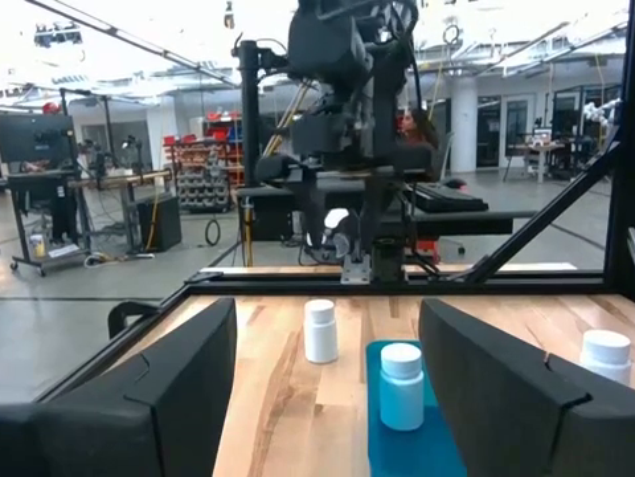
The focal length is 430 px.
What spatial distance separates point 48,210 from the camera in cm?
358.9

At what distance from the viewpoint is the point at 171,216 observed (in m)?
3.946

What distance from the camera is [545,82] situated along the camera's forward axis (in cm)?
448.4

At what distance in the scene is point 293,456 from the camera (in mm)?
365

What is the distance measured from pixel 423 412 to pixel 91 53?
5.319 meters

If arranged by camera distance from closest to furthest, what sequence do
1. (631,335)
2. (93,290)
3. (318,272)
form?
(631,335), (318,272), (93,290)

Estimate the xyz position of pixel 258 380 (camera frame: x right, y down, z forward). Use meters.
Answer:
(-0.066, 0.159, 0.473)

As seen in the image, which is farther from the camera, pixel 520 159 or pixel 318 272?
pixel 520 159

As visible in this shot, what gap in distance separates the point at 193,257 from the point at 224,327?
373.9cm

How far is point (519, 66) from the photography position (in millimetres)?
4401

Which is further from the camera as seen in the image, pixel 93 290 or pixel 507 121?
pixel 507 121

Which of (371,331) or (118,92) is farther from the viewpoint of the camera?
(118,92)

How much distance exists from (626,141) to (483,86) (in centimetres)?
421.0

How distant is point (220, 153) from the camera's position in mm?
4693

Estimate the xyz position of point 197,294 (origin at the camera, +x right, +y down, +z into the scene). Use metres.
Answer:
(-0.216, 0.101, 0.759)

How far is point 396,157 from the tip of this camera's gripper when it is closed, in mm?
341

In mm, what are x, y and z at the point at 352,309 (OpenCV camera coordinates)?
(51, 105, 639)

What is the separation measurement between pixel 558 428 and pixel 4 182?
423.5 cm

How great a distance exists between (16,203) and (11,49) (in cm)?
208.6

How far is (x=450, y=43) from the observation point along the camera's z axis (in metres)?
4.252

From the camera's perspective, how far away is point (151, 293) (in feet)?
9.505

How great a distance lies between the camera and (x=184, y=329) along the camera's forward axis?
8.4cm

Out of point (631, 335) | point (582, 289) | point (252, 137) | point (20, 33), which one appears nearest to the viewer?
point (631, 335)

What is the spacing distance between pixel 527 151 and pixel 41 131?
4.505m

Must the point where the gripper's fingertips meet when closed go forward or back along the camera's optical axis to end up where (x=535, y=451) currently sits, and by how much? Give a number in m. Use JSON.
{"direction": "back", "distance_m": 0.044}

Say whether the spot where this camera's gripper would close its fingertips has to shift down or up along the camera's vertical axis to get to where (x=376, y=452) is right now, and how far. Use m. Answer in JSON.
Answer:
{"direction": "down", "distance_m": 0.161}

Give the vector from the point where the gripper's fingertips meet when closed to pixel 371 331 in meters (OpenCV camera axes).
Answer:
(0.066, 0.103, 0.458)
